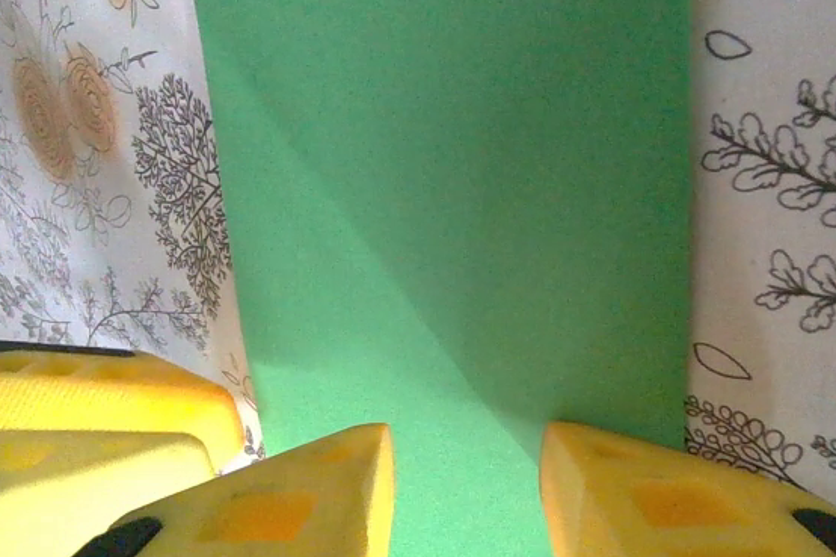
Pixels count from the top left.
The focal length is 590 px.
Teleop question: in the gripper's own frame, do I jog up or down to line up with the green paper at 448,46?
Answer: Up.
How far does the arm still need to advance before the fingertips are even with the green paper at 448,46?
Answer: Approximately 1.6 cm.
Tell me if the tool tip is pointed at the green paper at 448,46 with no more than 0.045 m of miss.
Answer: No.
